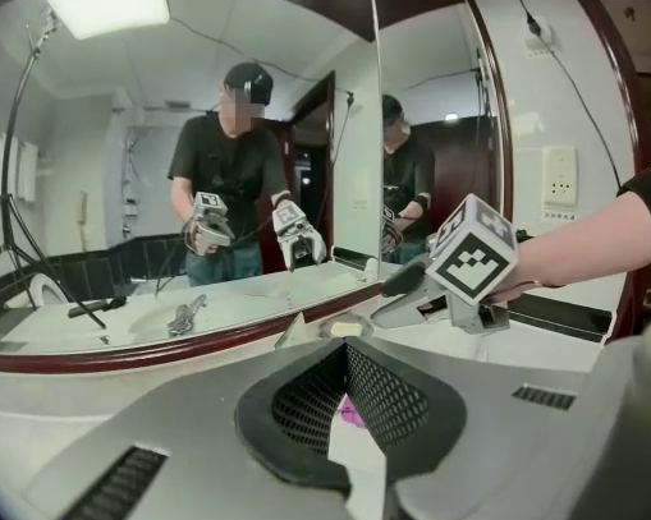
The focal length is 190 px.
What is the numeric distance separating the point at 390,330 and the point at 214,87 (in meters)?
2.039

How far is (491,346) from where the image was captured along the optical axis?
35.6 cm

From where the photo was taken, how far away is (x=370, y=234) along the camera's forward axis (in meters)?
0.872

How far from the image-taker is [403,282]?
27.8 cm

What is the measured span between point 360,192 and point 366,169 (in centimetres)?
11.3

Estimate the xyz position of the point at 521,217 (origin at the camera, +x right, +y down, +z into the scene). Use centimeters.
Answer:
(52.8, -10.2, 36.4)

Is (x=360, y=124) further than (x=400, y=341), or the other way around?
(x=360, y=124)

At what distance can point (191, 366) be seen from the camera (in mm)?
258

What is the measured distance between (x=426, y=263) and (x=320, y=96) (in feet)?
4.290

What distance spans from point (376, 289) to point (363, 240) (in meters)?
0.480

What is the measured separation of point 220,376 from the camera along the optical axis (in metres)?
0.072

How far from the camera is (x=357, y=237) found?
945mm

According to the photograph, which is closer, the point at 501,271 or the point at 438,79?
the point at 501,271

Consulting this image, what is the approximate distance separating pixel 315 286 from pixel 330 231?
0.442 metres

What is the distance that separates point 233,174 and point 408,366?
83.4 centimetres

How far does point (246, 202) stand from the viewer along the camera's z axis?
0.784 meters

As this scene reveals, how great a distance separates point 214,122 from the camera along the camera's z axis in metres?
0.587

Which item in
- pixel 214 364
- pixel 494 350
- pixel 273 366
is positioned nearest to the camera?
pixel 273 366

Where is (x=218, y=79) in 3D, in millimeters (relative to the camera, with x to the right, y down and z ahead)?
(-879, -1367, 1026)

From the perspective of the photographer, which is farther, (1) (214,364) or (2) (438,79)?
(2) (438,79)

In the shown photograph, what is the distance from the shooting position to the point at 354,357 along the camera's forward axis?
97 millimetres

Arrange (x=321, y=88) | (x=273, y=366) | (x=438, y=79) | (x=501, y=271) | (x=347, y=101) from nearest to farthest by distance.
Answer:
(x=273, y=366) < (x=501, y=271) < (x=438, y=79) < (x=347, y=101) < (x=321, y=88)

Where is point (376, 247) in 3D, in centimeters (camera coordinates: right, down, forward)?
(23.3, -5.7, 85.8)
